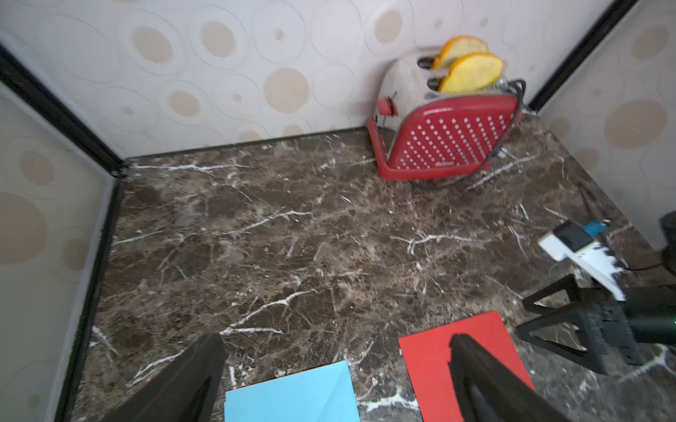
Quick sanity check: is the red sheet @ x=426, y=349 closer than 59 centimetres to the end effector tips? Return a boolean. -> True
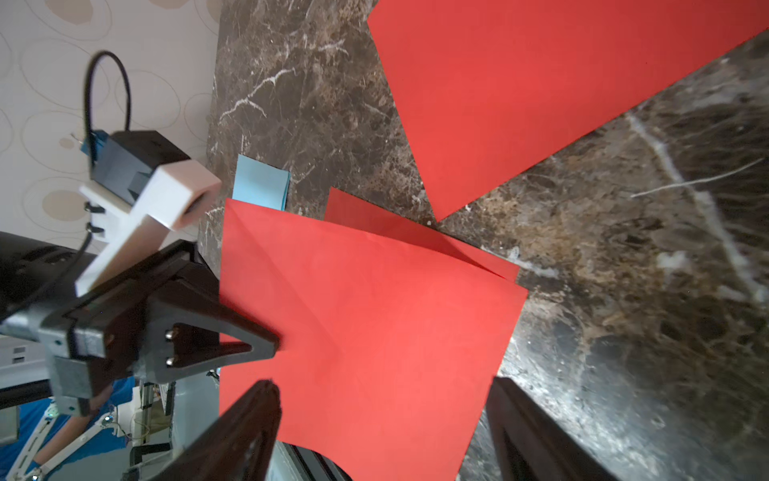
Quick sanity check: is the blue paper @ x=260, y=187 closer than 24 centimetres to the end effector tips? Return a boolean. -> False
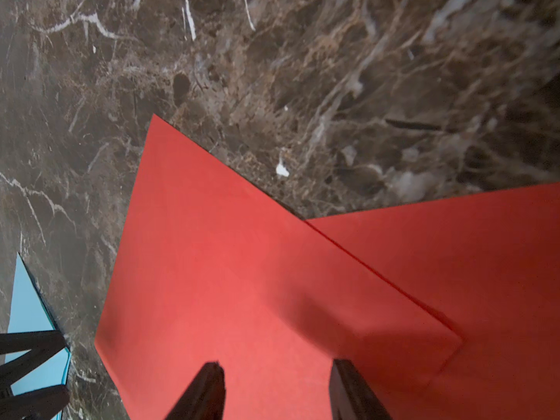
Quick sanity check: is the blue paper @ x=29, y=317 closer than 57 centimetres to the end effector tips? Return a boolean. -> True
